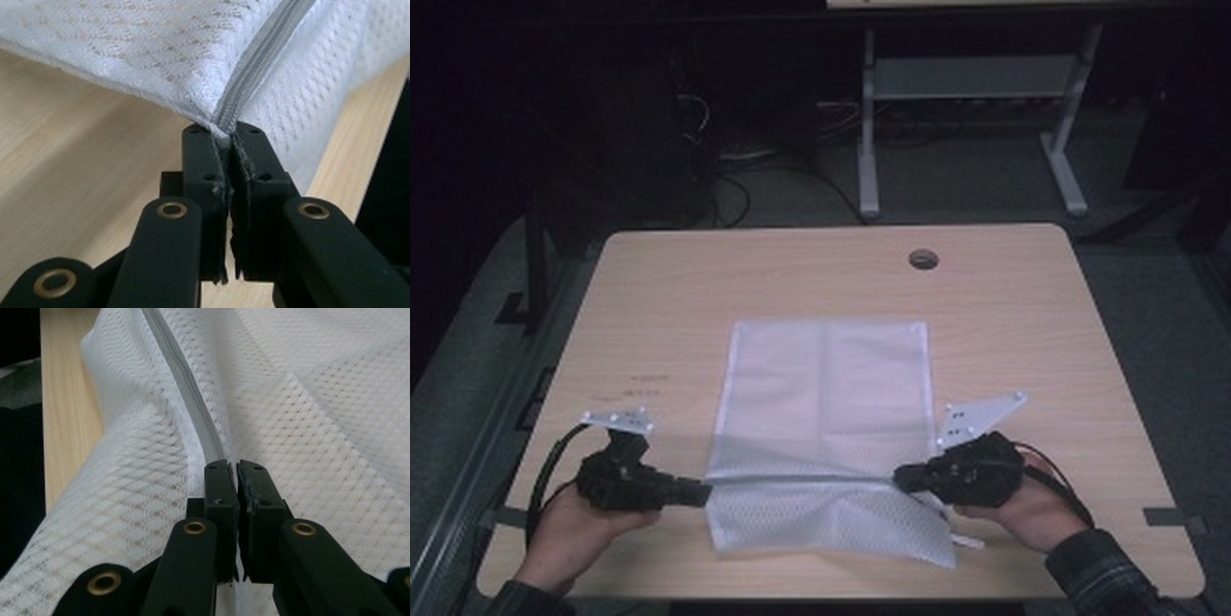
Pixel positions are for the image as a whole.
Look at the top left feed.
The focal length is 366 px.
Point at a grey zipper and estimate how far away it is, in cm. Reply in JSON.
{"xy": [286, 29], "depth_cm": 16.7}
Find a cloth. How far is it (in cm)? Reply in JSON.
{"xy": [222, 133], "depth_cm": 10.9}
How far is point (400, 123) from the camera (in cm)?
35.7
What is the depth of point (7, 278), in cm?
11.8
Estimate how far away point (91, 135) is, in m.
0.148
